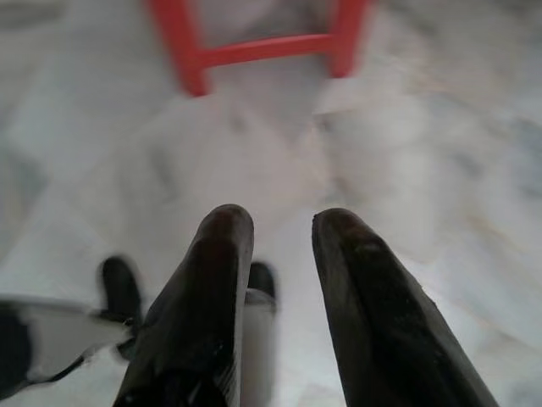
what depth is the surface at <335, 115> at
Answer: Roughly 65.1 centimetres
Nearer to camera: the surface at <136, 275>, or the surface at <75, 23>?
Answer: The surface at <136, 275>
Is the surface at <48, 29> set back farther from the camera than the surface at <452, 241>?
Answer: Yes
